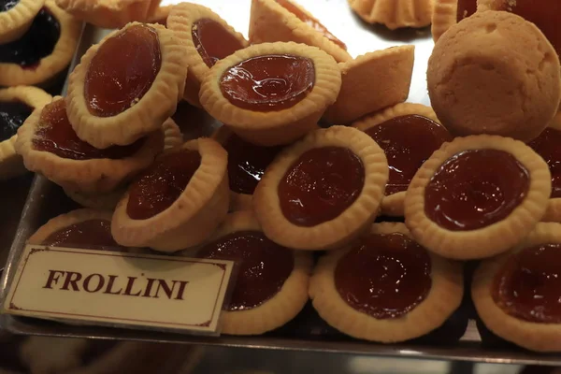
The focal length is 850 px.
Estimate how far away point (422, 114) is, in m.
0.438
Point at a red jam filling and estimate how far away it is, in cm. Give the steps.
Pixel: (68, 139)
Edge pixels: (38, 126), (129, 156)
Size in pixels = sqrt((129 - 38)^2 + (156 - 126)^2) = 96 px
Actual size: about 4.7 cm
Distance = focal length * actual size / size in pixels = 850 * 4.7 / 96 = 41.6 cm
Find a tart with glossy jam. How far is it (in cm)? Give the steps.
Pixel: (386, 286)
Edge pixels: (309, 286), (463, 286)
Size in pixels = 463 - 309 = 154 px
Actual size: about 6.9 cm
Distance = focal length * actual size / size in pixels = 850 * 6.9 / 154 = 38.1 cm
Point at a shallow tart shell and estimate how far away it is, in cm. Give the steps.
Pixel: (388, 327)
Edge pixels: (311, 299), (461, 297)
Size in pixels = sqrt((461 - 311)^2 + (299 - 297)^2) = 150 px
Actual size: about 6.6 cm
Distance = focal length * actual size / size in pixels = 850 * 6.6 / 150 = 37.4 cm
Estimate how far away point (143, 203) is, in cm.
39.9
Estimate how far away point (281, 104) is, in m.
0.390
